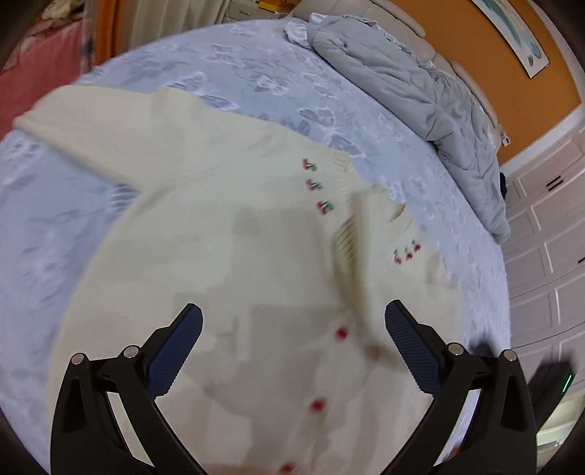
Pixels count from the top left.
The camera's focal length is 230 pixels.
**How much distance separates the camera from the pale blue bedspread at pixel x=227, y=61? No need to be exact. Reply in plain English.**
The z-distance from the camera to the pale blue bedspread at pixel x=227, y=61 is 34 centimeters.

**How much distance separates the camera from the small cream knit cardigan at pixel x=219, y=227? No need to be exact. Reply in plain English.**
The z-distance from the camera to the small cream knit cardigan at pixel x=219, y=227 is 21 centimeters.

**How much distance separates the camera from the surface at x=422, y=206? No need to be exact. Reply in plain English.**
The z-distance from the camera to the surface at x=422, y=206 is 45 centimeters.

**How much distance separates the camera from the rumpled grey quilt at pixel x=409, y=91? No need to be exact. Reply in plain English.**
The z-distance from the camera to the rumpled grey quilt at pixel x=409, y=91 is 66 centimeters.

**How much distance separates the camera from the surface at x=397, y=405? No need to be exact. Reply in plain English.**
The z-distance from the camera to the surface at x=397, y=405 is 22 centimeters.

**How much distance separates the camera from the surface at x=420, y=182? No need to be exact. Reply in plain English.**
The z-distance from the camera to the surface at x=420, y=182 is 50 centimeters.

